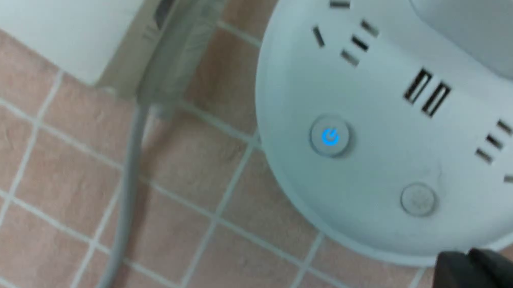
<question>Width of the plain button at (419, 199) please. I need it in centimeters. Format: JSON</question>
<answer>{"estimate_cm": 1.4}</answer>
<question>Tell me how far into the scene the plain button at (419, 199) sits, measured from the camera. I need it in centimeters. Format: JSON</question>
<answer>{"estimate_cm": 17.9}</answer>
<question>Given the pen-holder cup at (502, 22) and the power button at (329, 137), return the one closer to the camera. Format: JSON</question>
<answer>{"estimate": "pen-holder cup"}</answer>
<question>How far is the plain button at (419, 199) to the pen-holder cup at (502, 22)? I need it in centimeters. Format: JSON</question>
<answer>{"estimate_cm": 7.2}</answer>
